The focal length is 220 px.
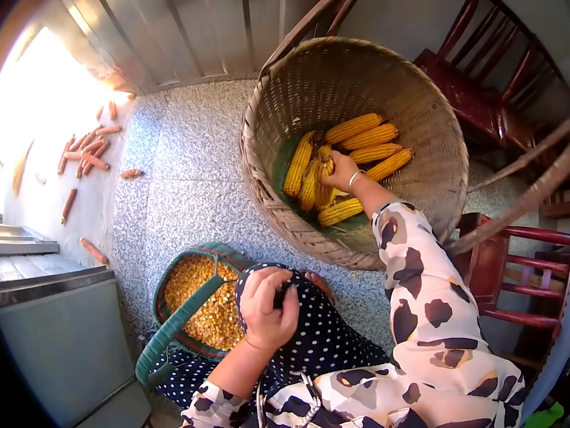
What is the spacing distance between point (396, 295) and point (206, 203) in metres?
0.640

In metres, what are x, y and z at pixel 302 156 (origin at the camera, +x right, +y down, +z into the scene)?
(0.054, -0.179, 0.672)

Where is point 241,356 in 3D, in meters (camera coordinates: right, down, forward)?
(-0.066, 0.192, 0.250)

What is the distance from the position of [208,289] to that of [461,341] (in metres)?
0.335

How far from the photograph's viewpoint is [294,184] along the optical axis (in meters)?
0.658

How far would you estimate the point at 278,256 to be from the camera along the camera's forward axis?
2.331 feet

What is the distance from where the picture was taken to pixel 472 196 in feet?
2.528

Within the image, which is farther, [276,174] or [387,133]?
[276,174]

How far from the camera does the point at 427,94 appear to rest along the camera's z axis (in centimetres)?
40.0

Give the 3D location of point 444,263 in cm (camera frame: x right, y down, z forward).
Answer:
(17.6, 5.8, 19.5)

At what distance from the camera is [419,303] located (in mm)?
184

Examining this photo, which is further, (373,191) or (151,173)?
(151,173)

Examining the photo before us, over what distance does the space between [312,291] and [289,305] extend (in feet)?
0.304

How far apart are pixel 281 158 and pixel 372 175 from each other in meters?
0.299

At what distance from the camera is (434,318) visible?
6.16 inches

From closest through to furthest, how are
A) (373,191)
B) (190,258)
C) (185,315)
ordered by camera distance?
(185,315)
(373,191)
(190,258)

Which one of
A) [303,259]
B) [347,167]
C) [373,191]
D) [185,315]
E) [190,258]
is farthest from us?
[303,259]

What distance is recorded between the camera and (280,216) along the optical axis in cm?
31.8

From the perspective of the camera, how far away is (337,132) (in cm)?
65.5

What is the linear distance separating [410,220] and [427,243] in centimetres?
5.3

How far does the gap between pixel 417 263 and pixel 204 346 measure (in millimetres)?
555

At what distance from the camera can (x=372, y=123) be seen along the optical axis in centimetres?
57.7
